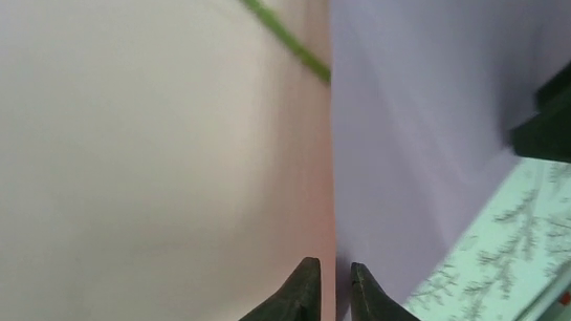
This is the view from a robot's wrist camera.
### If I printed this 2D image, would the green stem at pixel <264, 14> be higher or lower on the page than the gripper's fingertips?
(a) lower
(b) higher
b

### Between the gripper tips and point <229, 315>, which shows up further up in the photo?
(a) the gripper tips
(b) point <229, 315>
a

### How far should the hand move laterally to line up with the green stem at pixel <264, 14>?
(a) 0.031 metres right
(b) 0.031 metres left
b

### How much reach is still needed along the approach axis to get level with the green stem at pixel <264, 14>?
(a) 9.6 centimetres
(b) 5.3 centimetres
a

